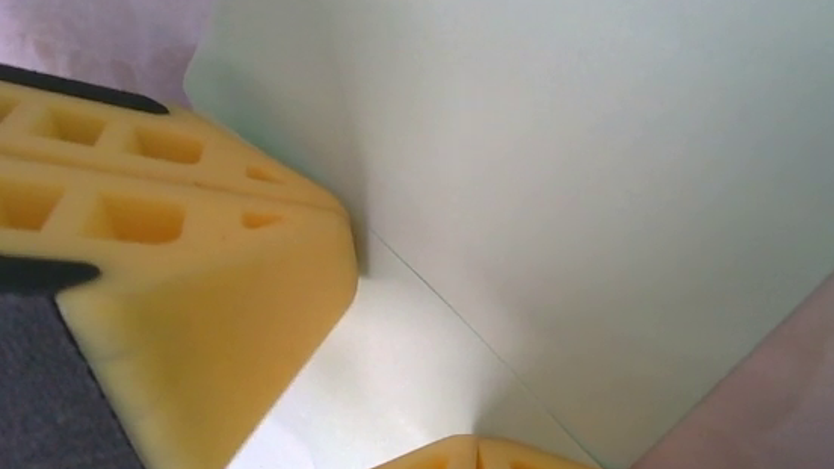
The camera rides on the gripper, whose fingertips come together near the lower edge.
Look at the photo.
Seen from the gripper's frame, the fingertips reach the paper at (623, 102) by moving 14 mm to the right, 58 mm up and 7 mm back.
